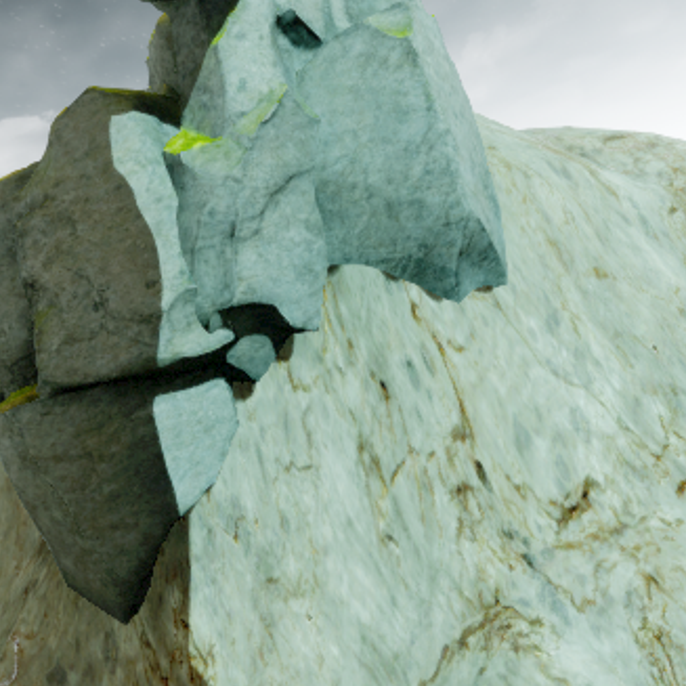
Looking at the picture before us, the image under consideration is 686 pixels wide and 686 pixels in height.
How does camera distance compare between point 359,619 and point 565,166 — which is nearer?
point 359,619

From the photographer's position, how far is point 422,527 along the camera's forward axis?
14175 millimetres

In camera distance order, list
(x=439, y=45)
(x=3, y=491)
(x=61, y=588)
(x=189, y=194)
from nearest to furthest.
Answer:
(x=189, y=194)
(x=439, y=45)
(x=61, y=588)
(x=3, y=491)

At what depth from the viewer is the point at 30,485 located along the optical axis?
559 inches

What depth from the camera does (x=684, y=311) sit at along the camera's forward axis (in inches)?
618

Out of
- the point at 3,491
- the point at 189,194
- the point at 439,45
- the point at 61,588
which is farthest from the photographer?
the point at 3,491

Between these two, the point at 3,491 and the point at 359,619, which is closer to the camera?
the point at 359,619

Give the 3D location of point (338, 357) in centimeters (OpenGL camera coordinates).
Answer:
(-15, -25, -1491)

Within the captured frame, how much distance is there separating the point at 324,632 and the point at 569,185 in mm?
11345

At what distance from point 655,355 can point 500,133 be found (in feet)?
21.3

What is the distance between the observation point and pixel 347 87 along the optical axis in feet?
45.3

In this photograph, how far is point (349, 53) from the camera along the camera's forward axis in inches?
543

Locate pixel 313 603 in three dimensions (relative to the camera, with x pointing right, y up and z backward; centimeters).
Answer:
(-69, -520, -1445)

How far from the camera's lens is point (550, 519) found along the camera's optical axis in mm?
14133

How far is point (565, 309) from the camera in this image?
15329mm

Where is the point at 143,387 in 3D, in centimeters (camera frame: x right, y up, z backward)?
(-448, -93, -1480)

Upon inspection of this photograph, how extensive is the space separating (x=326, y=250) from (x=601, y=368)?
631 cm

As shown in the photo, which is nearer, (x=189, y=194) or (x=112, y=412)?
(x=189, y=194)

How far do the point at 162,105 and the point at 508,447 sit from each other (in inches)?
421

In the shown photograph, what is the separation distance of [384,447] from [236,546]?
154 inches

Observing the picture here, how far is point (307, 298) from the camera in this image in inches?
580

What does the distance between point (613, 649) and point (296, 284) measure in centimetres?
869

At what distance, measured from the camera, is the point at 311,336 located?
15.2 metres
